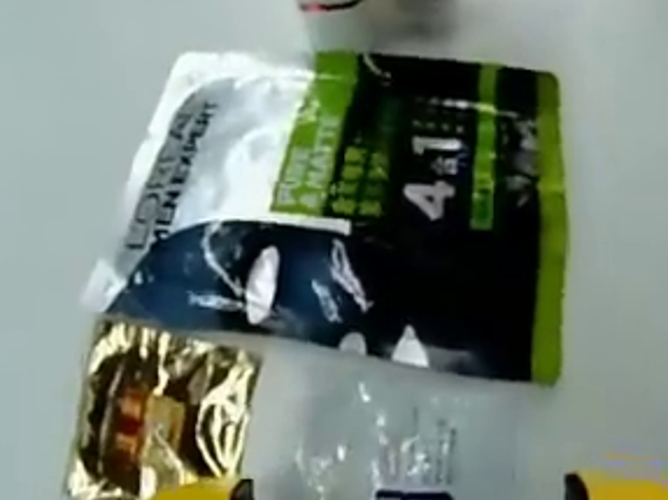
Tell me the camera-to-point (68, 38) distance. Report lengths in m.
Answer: 0.237
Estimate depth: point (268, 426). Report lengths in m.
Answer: 0.137
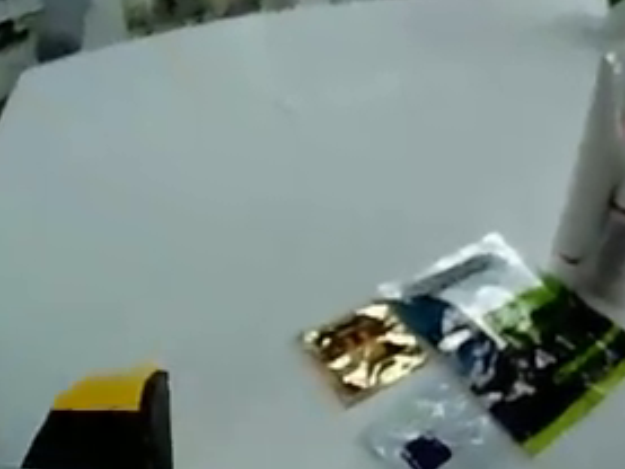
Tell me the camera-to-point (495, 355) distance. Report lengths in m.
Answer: 0.280
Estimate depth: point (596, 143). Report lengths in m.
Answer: 0.240
